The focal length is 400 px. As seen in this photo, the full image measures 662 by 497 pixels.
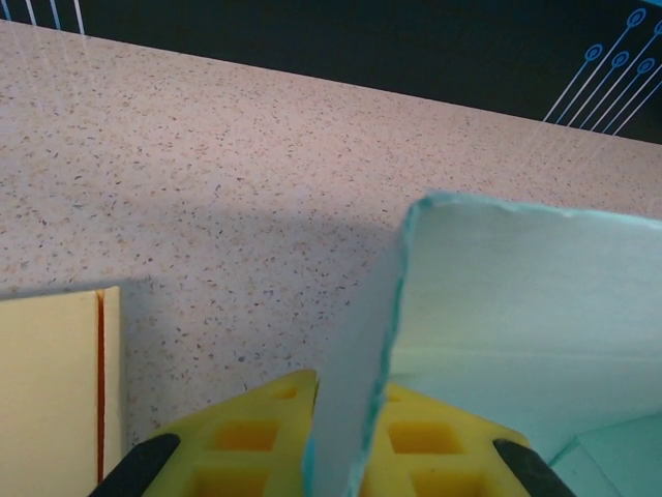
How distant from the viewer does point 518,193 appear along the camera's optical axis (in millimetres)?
374

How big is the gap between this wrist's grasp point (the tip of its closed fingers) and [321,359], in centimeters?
12.9

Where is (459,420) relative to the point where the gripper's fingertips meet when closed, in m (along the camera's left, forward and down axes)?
(-0.021, -0.024, -0.004)

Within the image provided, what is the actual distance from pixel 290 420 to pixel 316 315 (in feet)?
0.55

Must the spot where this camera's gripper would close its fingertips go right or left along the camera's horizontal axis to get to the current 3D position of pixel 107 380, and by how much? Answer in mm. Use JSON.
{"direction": "left", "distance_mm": 83}

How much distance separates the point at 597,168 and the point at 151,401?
49.0 cm

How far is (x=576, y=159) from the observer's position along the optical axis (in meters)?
0.45

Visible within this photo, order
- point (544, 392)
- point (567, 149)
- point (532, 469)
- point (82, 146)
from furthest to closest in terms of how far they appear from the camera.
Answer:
1. point (567, 149)
2. point (82, 146)
3. point (544, 392)
4. point (532, 469)

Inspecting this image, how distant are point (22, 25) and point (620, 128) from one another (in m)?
0.66

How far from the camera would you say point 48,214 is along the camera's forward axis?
23.2 centimetres

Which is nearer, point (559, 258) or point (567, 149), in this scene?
point (559, 258)

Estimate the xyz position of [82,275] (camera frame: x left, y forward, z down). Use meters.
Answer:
(0.133, 0.214, 0.015)

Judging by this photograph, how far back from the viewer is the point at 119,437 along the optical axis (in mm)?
136

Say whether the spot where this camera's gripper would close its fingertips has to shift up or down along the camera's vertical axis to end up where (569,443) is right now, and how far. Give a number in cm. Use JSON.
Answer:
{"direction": "down", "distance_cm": 4.2}

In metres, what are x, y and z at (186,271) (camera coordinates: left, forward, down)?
(0.083, 0.232, 0.014)

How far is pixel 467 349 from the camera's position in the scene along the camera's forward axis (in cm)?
10.5

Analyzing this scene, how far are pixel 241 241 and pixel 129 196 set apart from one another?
0.08 metres

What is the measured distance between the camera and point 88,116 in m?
0.29

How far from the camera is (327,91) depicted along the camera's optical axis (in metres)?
0.40

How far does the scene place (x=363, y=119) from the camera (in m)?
0.39

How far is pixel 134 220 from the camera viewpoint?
245mm

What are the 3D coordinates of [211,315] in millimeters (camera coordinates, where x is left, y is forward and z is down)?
(65, 219, 37)

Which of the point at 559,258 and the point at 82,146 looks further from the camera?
the point at 82,146

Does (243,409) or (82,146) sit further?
(82,146)

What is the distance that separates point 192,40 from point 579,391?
399 millimetres

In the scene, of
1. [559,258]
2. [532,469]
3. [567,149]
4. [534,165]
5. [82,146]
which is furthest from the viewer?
[567,149]

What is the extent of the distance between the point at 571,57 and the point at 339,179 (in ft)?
1.02
